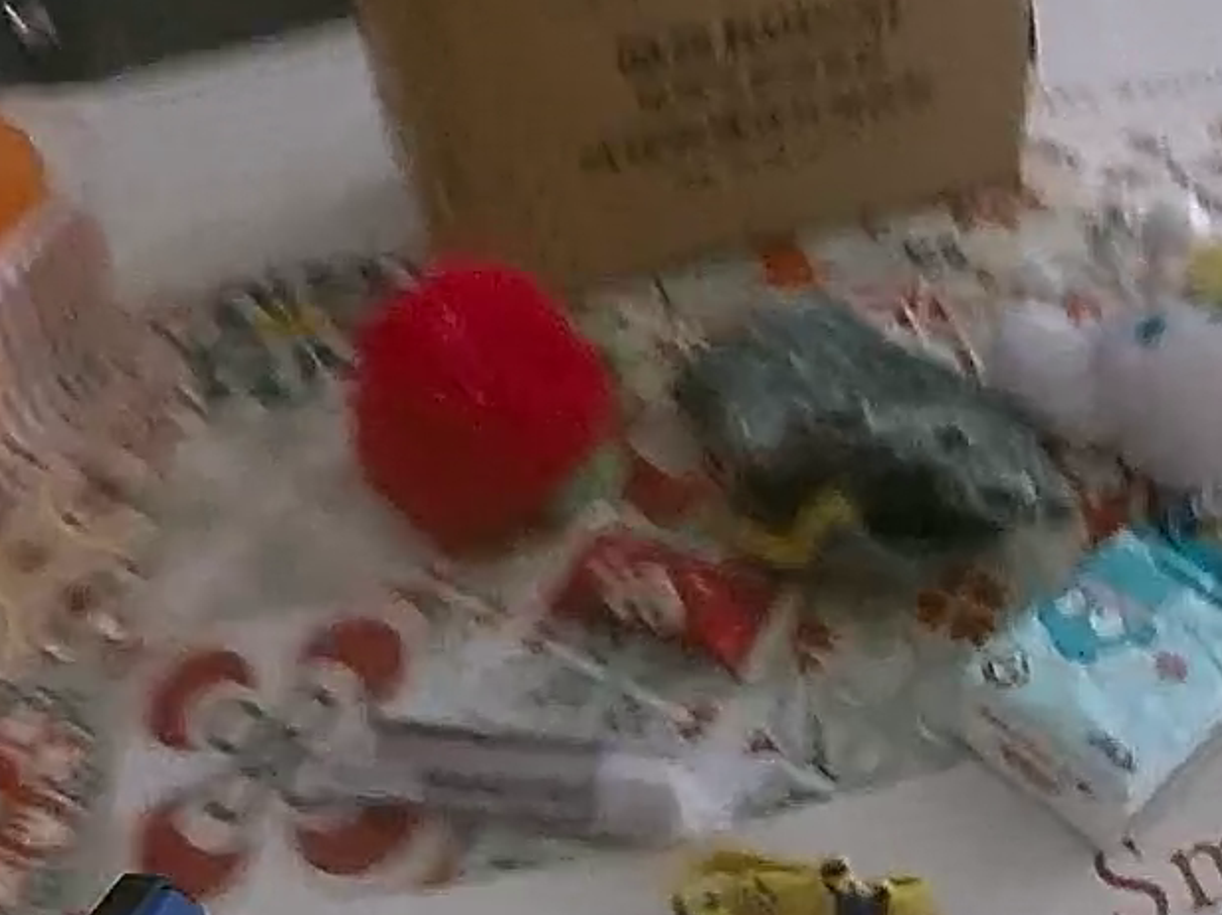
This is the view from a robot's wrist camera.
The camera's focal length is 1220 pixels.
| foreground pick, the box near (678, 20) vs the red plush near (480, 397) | The red plush. |
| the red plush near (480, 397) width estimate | 7 cm. |
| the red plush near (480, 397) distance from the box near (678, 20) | 15 cm. |
